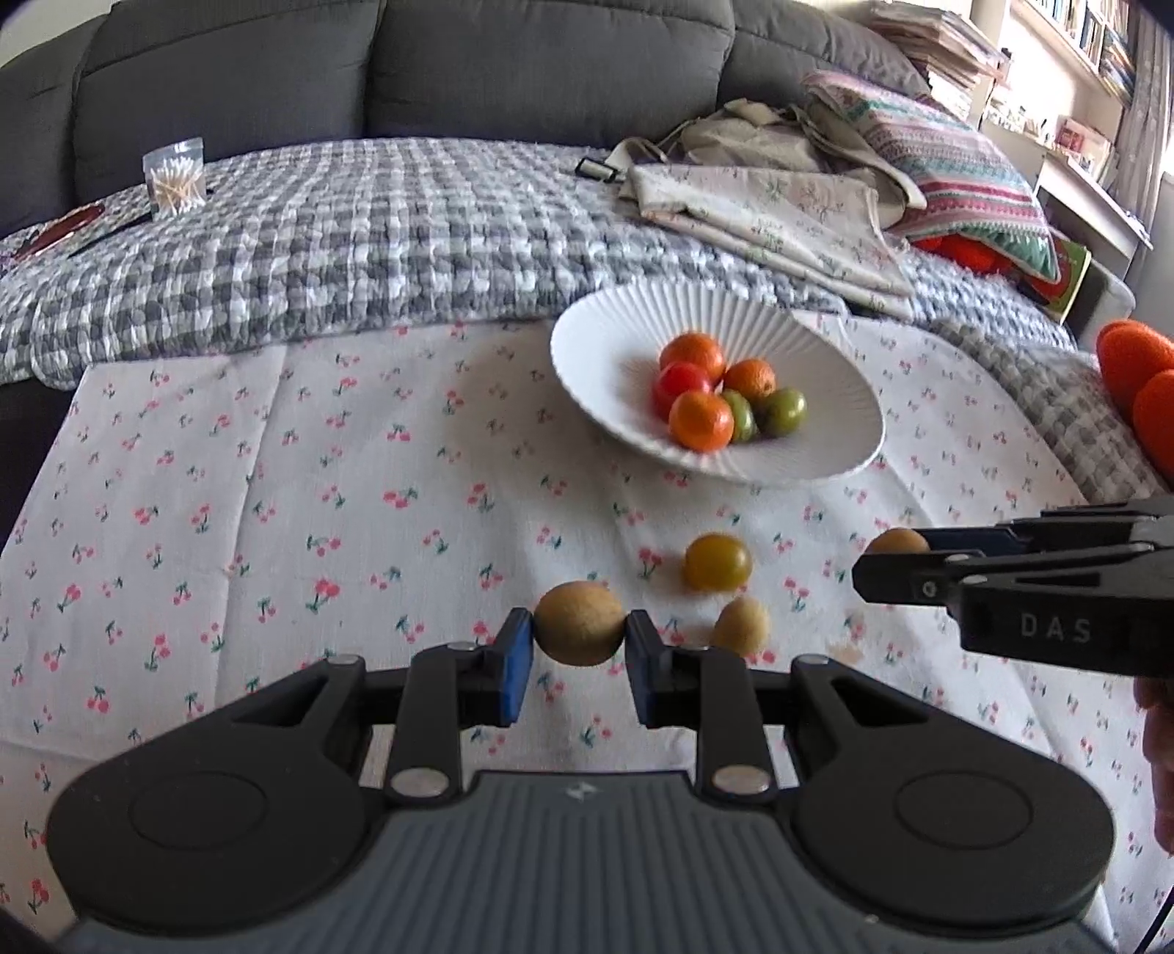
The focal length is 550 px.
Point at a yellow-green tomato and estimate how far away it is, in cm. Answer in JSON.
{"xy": [719, 561], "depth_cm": 24.4}
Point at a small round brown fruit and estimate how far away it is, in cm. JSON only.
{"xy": [577, 617], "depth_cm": 13.9}
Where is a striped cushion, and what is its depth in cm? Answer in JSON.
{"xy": [976, 197], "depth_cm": 51.5}
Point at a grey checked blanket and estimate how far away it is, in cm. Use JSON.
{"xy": [368, 233], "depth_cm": 36.8}
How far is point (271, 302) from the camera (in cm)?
33.8
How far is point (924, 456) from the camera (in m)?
0.354
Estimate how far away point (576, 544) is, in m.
0.262
